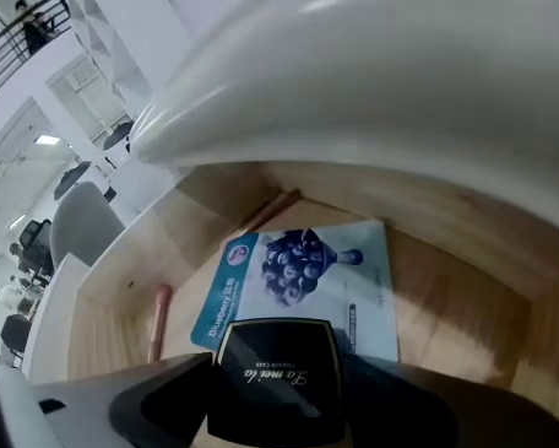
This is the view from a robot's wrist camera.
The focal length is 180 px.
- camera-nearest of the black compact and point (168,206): the black compact
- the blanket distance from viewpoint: no blanket in view
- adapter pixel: no adapter in view
